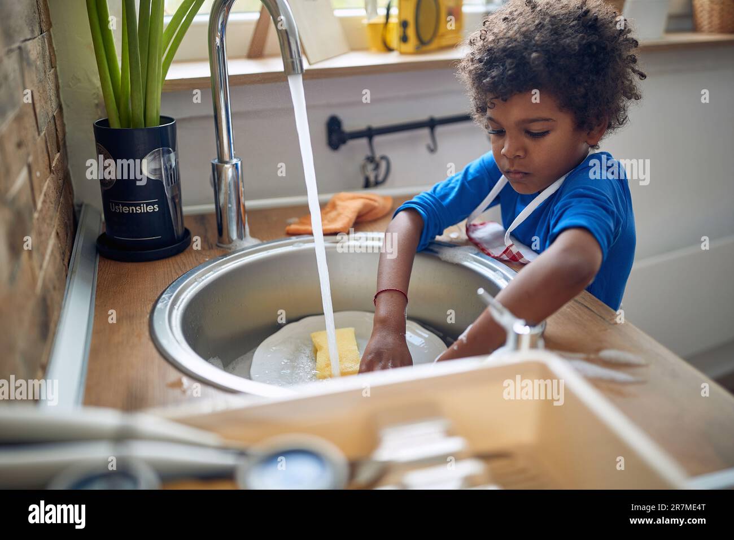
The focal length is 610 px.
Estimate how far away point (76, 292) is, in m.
0.790
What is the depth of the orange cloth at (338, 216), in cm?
126.4
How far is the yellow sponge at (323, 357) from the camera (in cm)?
100.2
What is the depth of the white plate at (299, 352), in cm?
109.5
